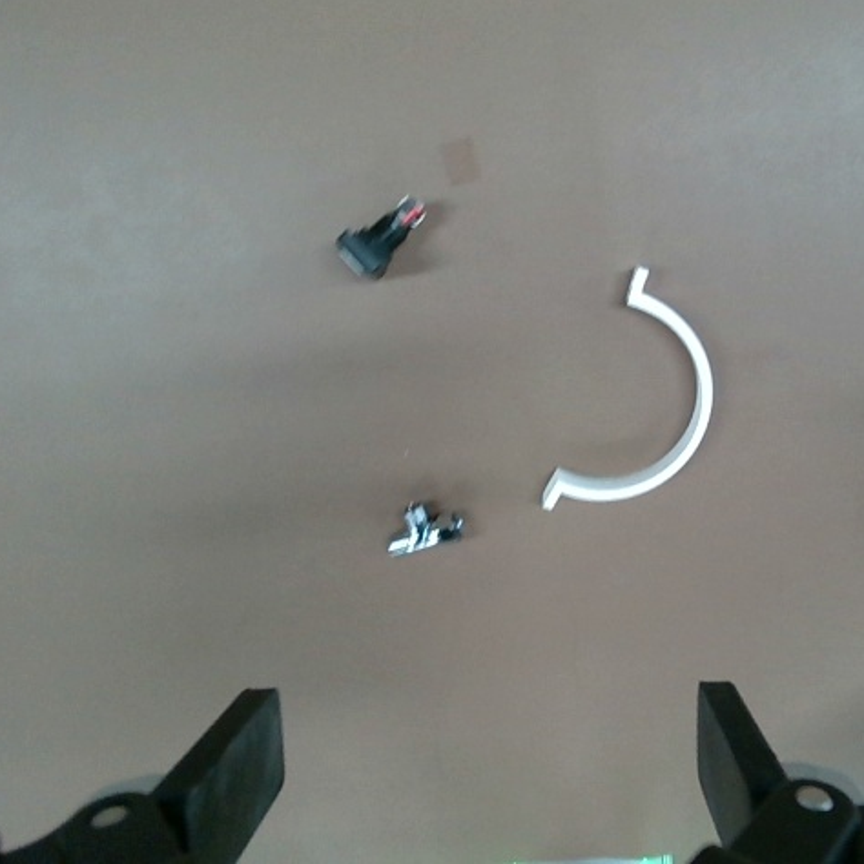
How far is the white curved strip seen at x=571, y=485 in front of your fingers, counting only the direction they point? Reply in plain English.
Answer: Looking down the gripper's axis, the fingertips are behind the white curved strip seen at x=571, y=485 by 388 millimeters.
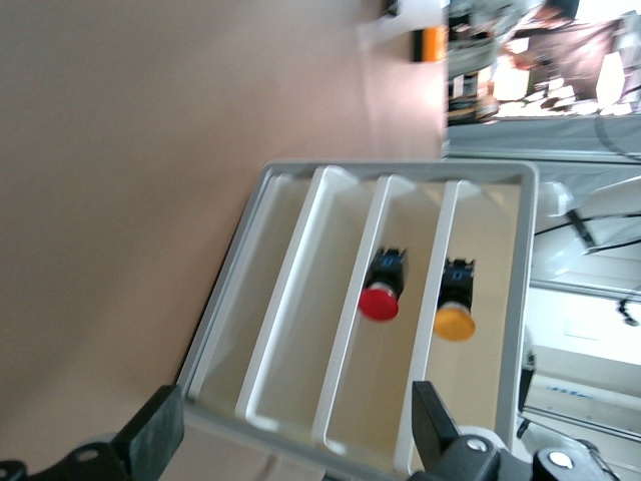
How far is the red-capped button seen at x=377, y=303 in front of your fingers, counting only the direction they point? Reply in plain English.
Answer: Looking down the gripper's axis, the fingertips are behind the red-capped button seen at x=377, y=303 by 183 millimeters.
